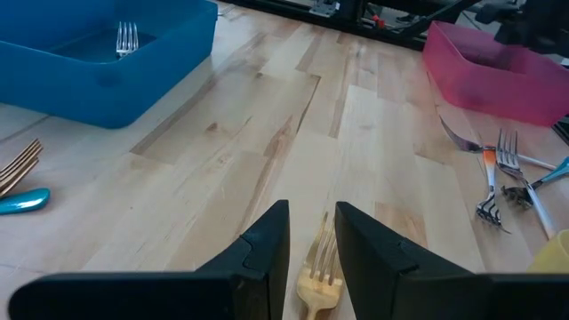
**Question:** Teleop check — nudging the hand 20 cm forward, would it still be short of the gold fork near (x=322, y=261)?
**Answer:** no

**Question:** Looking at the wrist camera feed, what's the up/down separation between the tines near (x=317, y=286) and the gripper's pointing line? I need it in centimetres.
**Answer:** 7.9 cm down.

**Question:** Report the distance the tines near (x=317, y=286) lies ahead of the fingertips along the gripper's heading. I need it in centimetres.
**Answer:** Around 4.6 cm forward.

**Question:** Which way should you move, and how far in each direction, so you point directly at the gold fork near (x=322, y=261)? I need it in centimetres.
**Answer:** Adjust 1.4 cm right and 7.8 cm down.

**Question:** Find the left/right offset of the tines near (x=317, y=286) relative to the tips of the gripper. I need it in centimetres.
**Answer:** It's 0.9 cm right.

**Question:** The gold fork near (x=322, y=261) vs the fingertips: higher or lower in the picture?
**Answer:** In the picture, the gold fork near (x=322, y=261) appears lower than the fingertips.

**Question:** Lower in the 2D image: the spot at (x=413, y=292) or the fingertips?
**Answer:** In the 2D image, the spot at (x=413, y=292) appears lower than the fingertips.

